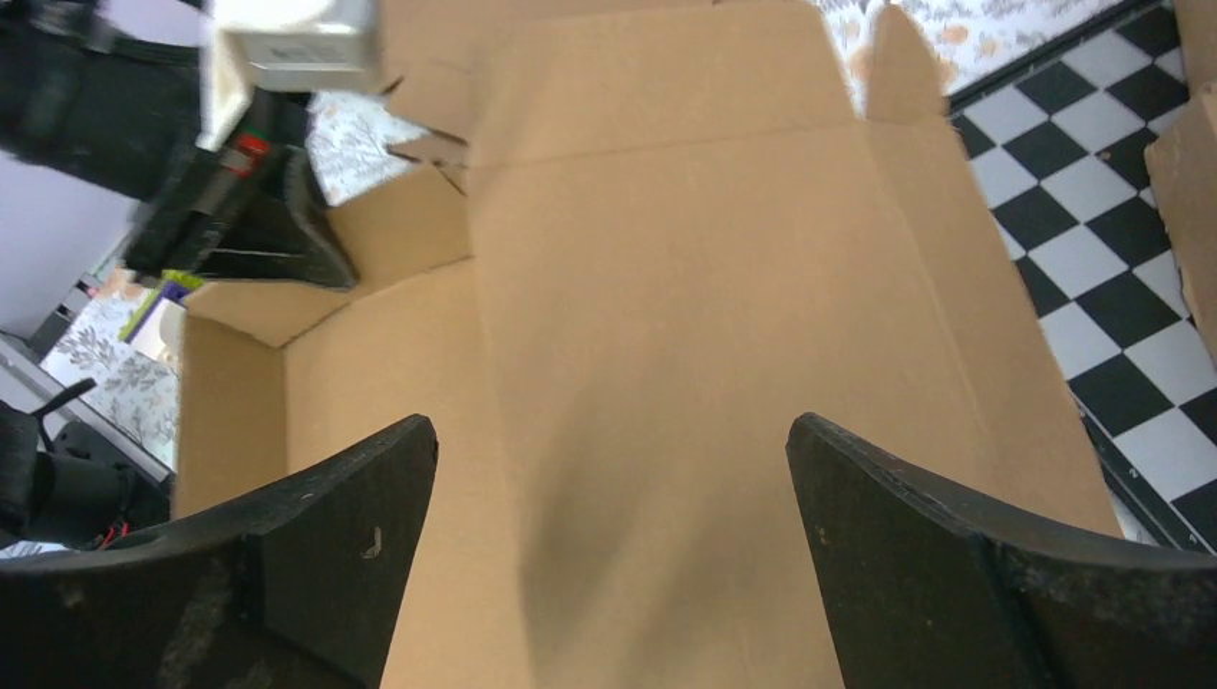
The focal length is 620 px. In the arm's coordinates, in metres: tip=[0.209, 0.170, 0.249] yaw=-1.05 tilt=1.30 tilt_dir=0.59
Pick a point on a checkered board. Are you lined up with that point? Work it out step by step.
Checkered board: pixel (1058, 129)
Going straight down, the gripper lands at: (725, 542)
Gap right in the image ≈ 0.227 m
Gap up in the image ≈ 0.237 m
Image right, in the arm's axes = (cos(yaw), sin(yaw)) = (cos(-1.05), sin(-1.05)) = (0.498, -0.867)
Image up, in the arm's axes = (-sin(yaw), cos(yaw)) = (0.867, 0.498)
Move = gap right · image right + gap up · image up = 0.227 · (0.498, -0.867) + 0.237 · (0.867, 0.498) = (0.319, -0.079) m
Target = tip + move = (0.209, 0.170) + (0.319, -0.079) = (0.528, 0.091) m
Length of the move = √(0.319² + (-0.079)²) = 0.329 m
Lined up (within 0.02 m)? 0.329 ≥ 0.02, so no
